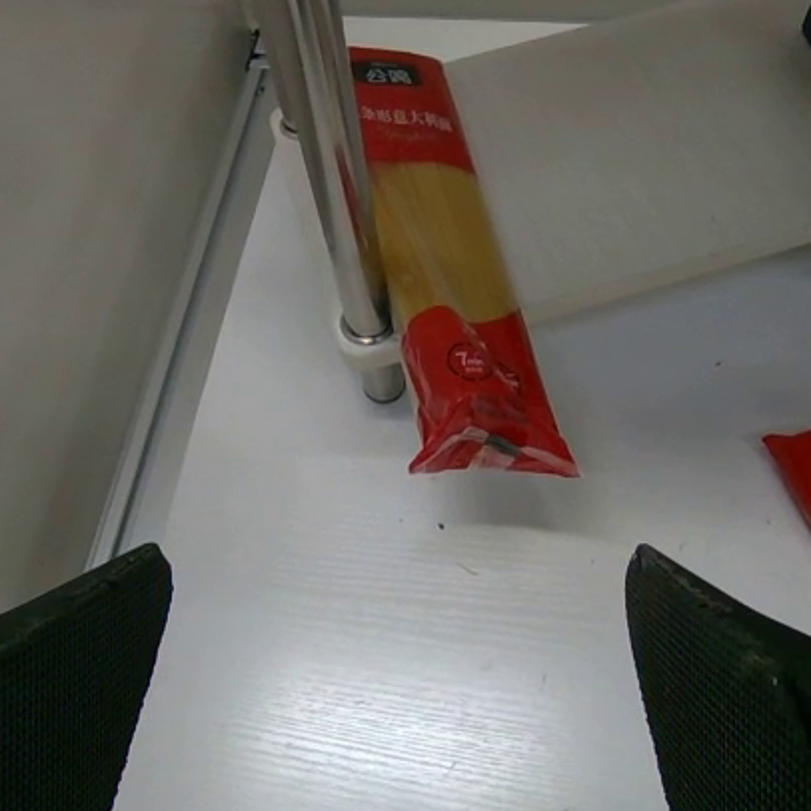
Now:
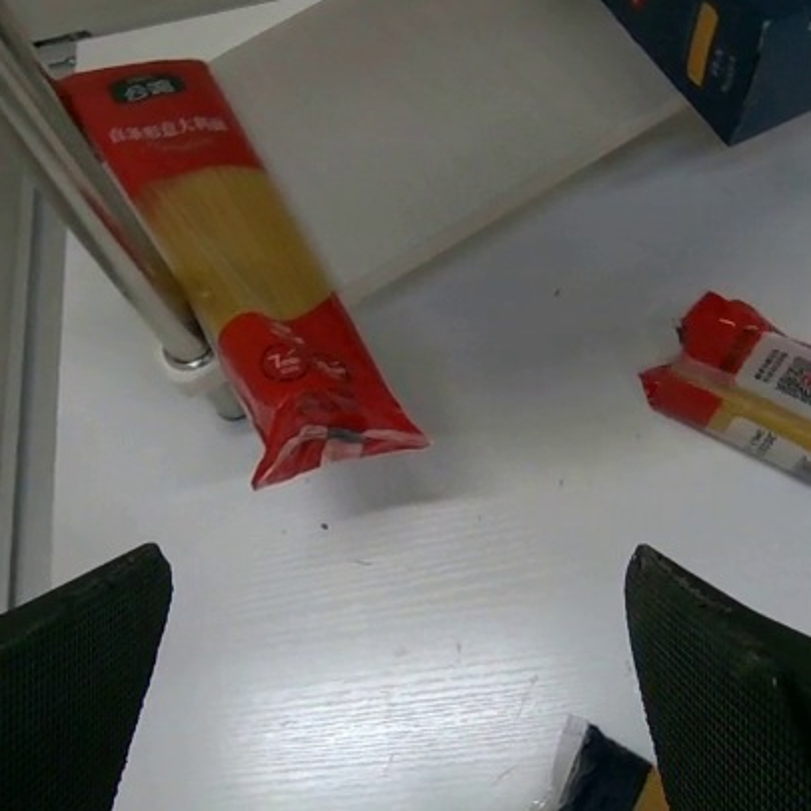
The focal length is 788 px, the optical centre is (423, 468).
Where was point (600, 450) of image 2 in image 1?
[727, 526]
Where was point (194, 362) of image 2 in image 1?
[367, 339]
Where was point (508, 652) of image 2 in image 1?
[591, 696]
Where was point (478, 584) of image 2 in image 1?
[577, 622]
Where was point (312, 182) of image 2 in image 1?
[517, 199]
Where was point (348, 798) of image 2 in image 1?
[403, 791]
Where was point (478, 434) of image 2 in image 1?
[610, 478]
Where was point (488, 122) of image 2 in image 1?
[699, 185]
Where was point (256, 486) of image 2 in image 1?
[413, 470]
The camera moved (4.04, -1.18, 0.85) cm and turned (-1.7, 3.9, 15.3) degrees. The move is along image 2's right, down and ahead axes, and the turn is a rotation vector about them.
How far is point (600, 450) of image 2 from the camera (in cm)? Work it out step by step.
In image 1: (727, 526)
Lens distortion: small
Without the rotation = (727, 526) rotated by (1.7, -3.9, -15.3) degrees = (669, 428)
Disparity in x = 669 - 600 = 69 px
Pixels from centre = 669 - 423 = 246 px
Depth = (focal length * move right - pixels from centre * move ahead) / disparity = (788 * 4.04 - 246 * 0.85) / 69 = (3183.52 - 209.1) / 69 = 2974.42 / 69 = 43.1 cm
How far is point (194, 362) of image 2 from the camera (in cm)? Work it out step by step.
In image 1: (367, 339)
Lens distortion: small
Without the rotation = (367, 339) rotated by (1.7, -3.9, -15.3) degrees = (277, 341)
Disparity in x = 277 - 194 = 83 px
Pixels from centre = 277 - 423 = -146 px
Depth = (focal length * move right - pixels from centre * move ahead) / disparity = (788 * 4.04 - (-146) * 0.85) / 83 = (3183.52 - (-124.1)) / 83 = 3307.62 / 83 = 39.9 cm
